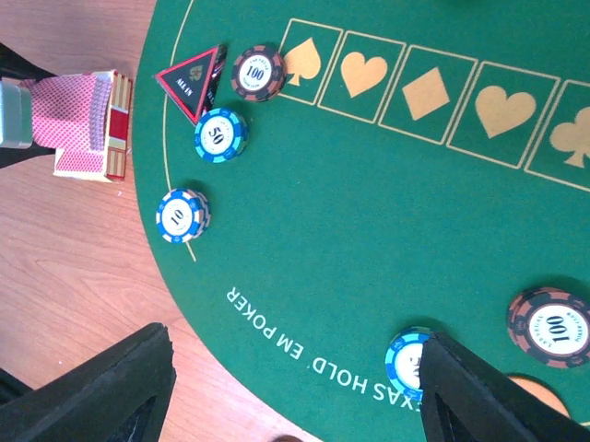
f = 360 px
Operator: Do you see a black-red triangular marker anywhere? Reply YES or NO.
Robot: YES.
Operator: Tell me how far the end effector's fingertips are from the blue-white chip at <406, 362>. Answer in cm. Just the number. It may not be in the frame, in which case answer absent.
Robot: 14.6
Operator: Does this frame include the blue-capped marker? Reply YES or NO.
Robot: NO.
